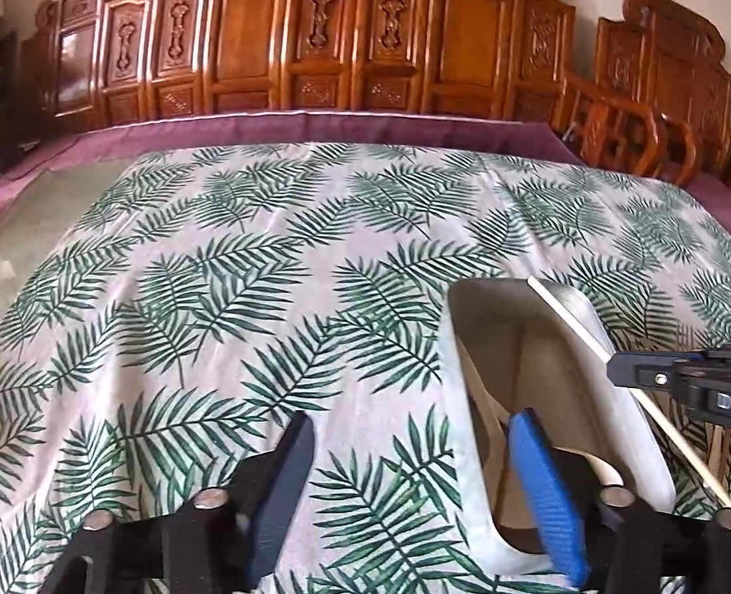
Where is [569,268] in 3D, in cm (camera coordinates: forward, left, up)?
(42.1, -22.8, 3.4)

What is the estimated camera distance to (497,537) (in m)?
0.164

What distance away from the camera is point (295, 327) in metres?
0.340

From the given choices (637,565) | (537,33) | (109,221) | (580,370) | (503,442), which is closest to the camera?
(637,565)

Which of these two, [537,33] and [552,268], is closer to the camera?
[552,268]

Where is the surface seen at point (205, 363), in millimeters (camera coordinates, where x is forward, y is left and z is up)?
(306, 128, -51)

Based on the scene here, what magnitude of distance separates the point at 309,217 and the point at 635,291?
0.390 m

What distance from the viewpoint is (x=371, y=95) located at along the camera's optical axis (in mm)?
1186

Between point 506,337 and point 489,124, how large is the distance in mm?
993

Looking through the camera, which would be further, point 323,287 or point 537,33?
point 537,33

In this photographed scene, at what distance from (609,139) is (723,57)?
956mm

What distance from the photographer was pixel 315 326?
34.2 centimetres

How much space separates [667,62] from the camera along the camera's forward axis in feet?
3.350

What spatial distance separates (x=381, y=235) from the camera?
0.448 meters

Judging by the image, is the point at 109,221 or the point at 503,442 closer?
the point at 503,442

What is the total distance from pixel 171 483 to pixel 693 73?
6.099 ft

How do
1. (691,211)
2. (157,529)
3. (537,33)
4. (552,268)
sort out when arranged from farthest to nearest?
(537,33) → (691,211) → (552,268) → (157,529)

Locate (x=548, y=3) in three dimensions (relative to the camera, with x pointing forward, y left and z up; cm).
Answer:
(98.7, -55.6, 97.7)

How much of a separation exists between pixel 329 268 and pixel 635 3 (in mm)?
1506

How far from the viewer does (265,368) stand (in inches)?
12.03

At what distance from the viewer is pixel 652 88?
1.077 m

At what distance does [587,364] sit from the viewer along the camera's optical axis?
290 millimetres

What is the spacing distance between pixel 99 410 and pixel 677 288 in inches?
24.48
